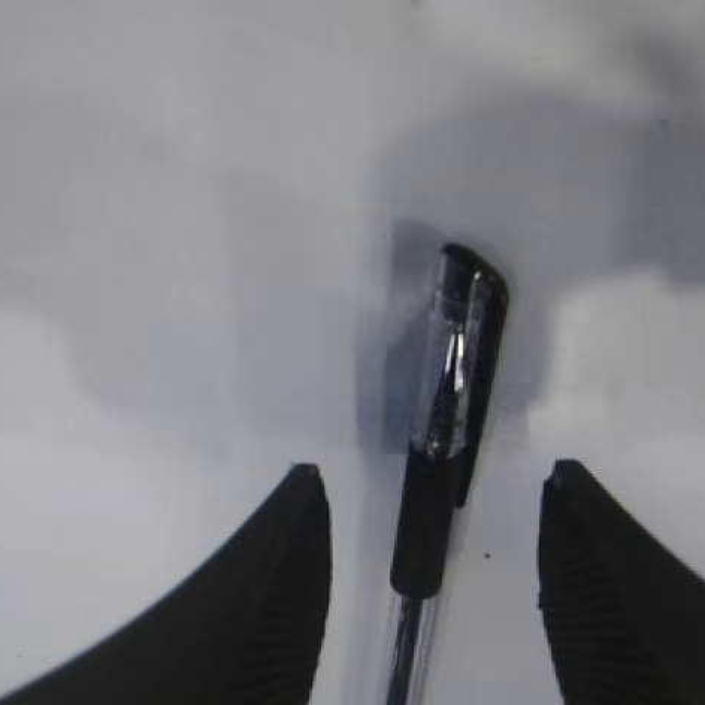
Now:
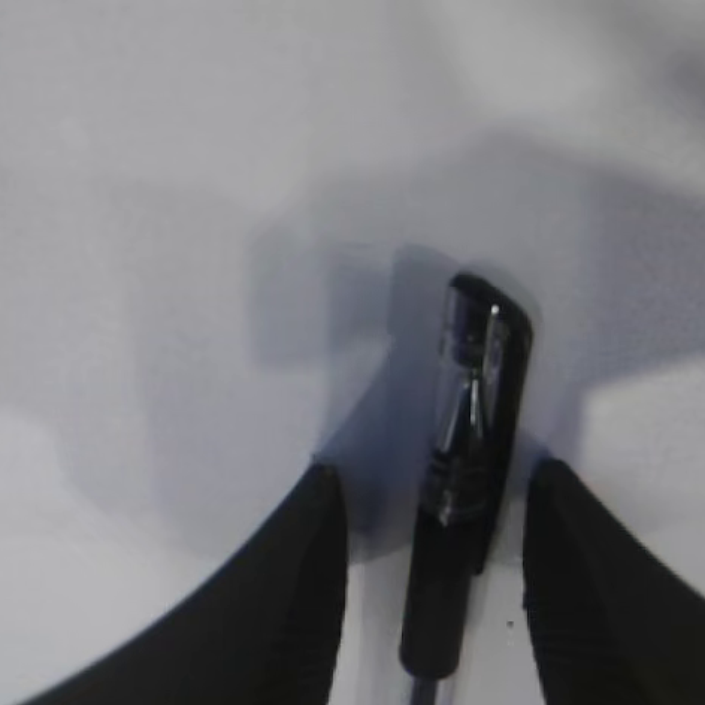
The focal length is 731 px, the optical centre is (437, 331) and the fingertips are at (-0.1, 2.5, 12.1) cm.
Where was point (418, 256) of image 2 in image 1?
[414, 228]
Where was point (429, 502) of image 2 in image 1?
[419, 439]
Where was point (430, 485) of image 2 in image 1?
[420, 425]
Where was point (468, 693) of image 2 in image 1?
[450, 618]
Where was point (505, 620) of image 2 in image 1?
[483, 552]
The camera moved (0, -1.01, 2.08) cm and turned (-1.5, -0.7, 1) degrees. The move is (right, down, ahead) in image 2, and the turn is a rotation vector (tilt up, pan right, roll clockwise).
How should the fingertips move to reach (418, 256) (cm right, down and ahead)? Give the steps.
Same point in image 1: (414, 228)
Lens distortion: small
Corrected for the turn = (414, 228) rotated by (1.5, 0.7, -1) degrees = (421, 209)
Shift in y = 209 − 256 = -47 px
Pixels from centre = 209 − 331 = -122 px
Depth = (focal length × move down − pixels from centre × move ahead) ÷ shift = (731 × (-1.01) − (-122) × 2.08) ÷ (-47) = (-738.31 − (-253.76)) ÷ (-47) = -484.55 ÷ (-47) = 10.3 cm
Right of the camera = (x − centre x) × depth ÷ focal length = (418 − 437) × 10.3 ÷ 731 = -0.3 cm
Down from the camera = (y − centre y) × depth ÷ focal length = (256 − 331) × 10.3 ÷ 731 = -1.1 cm
Offset = (right, down, depth) − fingertips = (-0.3, -1.1, 10.3) − (-0.1, 2.5, 12.1) = (-0.2, -3.6, -1.8) cm
Between the fingers? no
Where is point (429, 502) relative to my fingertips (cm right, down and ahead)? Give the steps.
Same point in image 1: (419, 439)
Lens distortion: small
Corrected for the turn = (419, 439) rotated by (1.5, 0.7, -1) degrees = (430, 420)
Shift in y = 420 − 502 = -82 px
Pixels from centre = 420 − 331 = 89 px
Depth = (focal length × move down − pixels from centre × move ahead) ÷ shift = (731 × (-1.01) − 89 × 2.08) ÷ (-82) = (-738.31 − 185.12) ÷ (-82) = -923.43 ÷ (-82) = 11.3 cm
Right of the camera = (x − centre x) × depth ÷ focal length = (429 − 437) × 11.3 ÷ 731 = -0.1 cm
Down from the camera = (y − centre y) × depth ÷ focal length = (502 − 331) × 11.3 ÷ 731 = 2.6 cm
Offset = (right, down, depth) − fingertips = (-0.1, 2.6, 11.3) − (-0.1, 2.5, 12.1) = (0.0, 0.1, -0.8) cm
Between the fingers? yes
